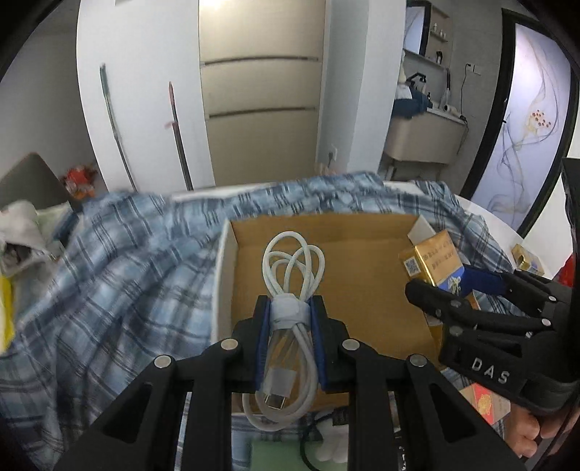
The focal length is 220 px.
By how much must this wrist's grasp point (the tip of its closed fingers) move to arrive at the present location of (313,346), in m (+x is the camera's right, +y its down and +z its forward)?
(0.011, 0.011, -0.038)

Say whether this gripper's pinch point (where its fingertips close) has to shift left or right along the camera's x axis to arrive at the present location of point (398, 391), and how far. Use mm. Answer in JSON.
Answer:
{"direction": "right", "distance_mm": 39}

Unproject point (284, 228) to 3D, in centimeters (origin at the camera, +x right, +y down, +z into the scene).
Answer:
(-0.6, -1.8, 24.4)

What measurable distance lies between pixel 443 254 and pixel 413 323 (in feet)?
0.297

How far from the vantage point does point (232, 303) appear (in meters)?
0.203

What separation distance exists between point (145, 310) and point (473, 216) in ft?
1.560

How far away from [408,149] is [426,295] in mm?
1497

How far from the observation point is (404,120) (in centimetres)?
108.3

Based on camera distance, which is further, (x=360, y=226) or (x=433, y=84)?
(x=433, y=84)

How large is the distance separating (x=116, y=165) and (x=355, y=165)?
5.447ft

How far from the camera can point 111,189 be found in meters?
1.281

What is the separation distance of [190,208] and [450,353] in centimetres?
32.4

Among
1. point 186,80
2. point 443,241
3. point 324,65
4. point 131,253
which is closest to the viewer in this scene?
point 443,241

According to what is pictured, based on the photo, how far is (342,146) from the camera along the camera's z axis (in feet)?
4.195

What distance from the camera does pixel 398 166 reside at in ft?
5.974

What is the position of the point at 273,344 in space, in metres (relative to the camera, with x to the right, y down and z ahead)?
(-0.008, 0.050, 0.103)

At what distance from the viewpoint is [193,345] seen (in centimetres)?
17.2

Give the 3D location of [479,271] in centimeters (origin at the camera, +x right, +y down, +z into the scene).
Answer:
(15.8, 2.3, 13.5)

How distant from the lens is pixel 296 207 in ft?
0.974

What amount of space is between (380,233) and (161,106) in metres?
1.483

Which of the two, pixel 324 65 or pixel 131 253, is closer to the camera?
pixel 131 253

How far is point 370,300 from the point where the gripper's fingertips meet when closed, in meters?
0.117

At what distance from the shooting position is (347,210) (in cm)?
31.4

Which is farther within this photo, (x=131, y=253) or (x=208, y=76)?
(x=208, y=76)

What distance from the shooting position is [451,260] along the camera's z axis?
13.8 centimetres

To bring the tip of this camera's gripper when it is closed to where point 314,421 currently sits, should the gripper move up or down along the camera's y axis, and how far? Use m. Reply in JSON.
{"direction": "down", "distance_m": 0.094}

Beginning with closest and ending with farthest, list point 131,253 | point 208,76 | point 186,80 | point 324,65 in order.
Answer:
1. point 131,253
2. point 208,76
3. point 186,80
4. point 324,65
